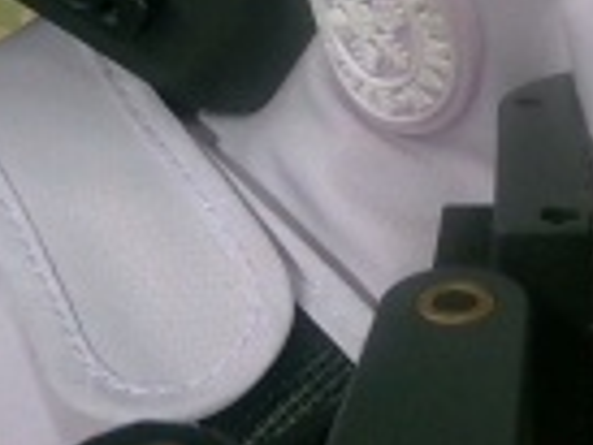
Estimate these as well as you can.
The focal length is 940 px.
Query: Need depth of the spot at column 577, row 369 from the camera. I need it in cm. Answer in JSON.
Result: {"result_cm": 7.7}
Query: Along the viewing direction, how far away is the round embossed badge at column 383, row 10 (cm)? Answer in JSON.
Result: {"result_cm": 10.7}
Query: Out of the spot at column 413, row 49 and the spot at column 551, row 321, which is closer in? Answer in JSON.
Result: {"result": "spot at column 551, row 321"}
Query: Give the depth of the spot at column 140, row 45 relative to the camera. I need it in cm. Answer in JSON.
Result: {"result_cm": 10.7}
